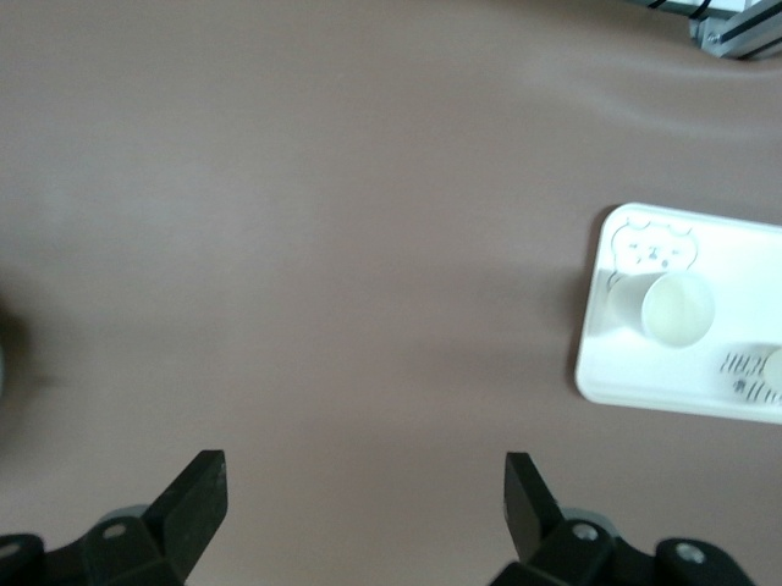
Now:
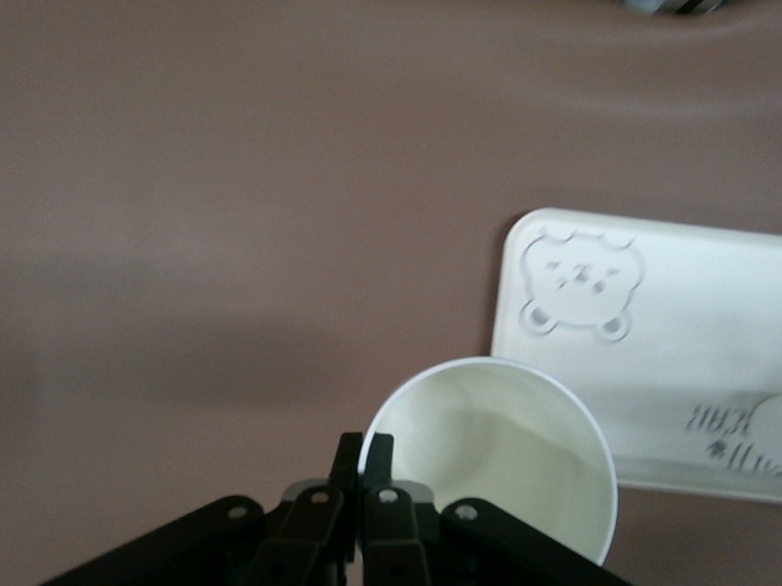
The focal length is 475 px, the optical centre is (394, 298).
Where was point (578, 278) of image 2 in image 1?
[650, 257]
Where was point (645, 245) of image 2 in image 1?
[700, 233]
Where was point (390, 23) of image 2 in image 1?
[523, 53]
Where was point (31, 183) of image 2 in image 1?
[231, 167]
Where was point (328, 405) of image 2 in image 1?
[460, 350]
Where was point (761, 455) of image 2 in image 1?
[770, 390]
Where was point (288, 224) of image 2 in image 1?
[438, 207]
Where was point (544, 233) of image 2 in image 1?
[628, 222]
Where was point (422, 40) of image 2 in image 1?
[546, 68]
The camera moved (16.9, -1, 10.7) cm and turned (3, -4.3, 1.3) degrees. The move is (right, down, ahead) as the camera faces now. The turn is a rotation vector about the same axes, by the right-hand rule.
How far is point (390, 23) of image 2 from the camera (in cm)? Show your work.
Match in image 1: (523, 53)
Lens distortion: small
Corrected for the turn = (523, 53) rotated by (-3, 4.3, -1.3) degrees = (553, 75)
Disparity in x = 553 - 390 = 163 px
Pixels from centre = 553 - 394 = 159 px
Depth = (focal length * move right - pixels from centre * move ahead) / disparity = (475 * 16.9 - 159 * 10.7) / 163 = (8027.5 - 1701.3) / 163 = 6326.2 / 163 = 38.8 cm
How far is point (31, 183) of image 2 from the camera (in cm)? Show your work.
Match in image 1: (231, 167)
Lens distortion: small
Corrected for the turn = (231, 167) rotated by (-3, 4.3, -1.3) degrees = (269, 199)
Disparity in x = 269 - 31 = 238 px
Pixels from centre = 269 - 394 = -125 px
Depth = (focal length * move right - pixels from centre * move ahead) / disparity = (475 * 16.9 - (-125) * 10.7) / 238 = (8027.5 - (-1337.5)) / 238 = 9365 / 238 = 39.3 cm
